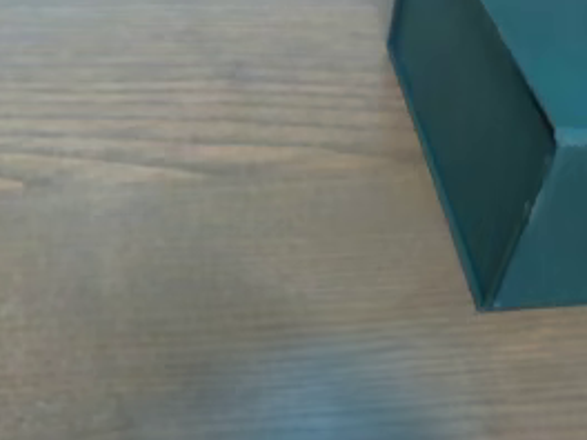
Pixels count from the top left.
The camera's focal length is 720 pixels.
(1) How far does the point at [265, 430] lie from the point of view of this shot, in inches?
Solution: 9.2 inches
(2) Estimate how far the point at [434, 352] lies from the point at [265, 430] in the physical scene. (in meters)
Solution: 0.069 meters
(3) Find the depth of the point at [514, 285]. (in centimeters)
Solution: 26.3 centimeters
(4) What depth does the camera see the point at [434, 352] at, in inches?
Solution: 10.2 inches
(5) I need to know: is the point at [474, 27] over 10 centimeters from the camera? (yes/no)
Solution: yes
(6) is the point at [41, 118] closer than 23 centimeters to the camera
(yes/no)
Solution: no
